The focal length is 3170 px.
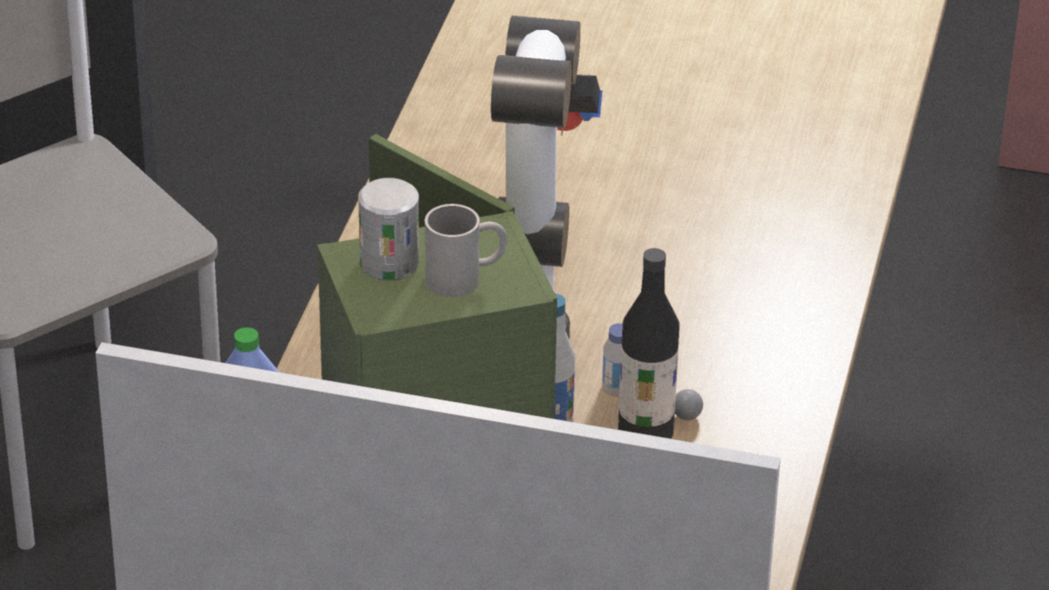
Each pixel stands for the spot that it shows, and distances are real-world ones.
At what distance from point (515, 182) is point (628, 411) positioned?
34.3 centimetres

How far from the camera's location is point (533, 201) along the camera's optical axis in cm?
426.4

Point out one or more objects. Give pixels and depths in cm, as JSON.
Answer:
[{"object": "bottle", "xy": [649, 356], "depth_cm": 418.5}, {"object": "mug", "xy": [456, 249], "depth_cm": 387.3}]

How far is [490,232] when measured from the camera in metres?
4.024

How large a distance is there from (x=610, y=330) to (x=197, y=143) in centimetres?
209.2

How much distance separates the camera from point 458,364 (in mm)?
3930

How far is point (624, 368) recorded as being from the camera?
422.5cm

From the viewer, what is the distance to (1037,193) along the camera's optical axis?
20.185ft

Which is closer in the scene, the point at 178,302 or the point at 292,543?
the point at 292,543

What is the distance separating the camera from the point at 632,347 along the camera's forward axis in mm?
4188

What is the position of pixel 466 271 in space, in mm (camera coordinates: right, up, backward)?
(-71, 29, -3900)

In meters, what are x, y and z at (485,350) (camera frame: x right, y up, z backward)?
(-0.048, -0.069, -3.930)

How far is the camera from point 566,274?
4.586 meters

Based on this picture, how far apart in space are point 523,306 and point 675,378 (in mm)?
403

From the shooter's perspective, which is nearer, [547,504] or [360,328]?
[547,504]

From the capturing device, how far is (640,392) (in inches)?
166.36

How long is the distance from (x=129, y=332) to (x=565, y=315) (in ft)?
5.024

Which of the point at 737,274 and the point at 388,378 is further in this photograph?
the point at 737,274
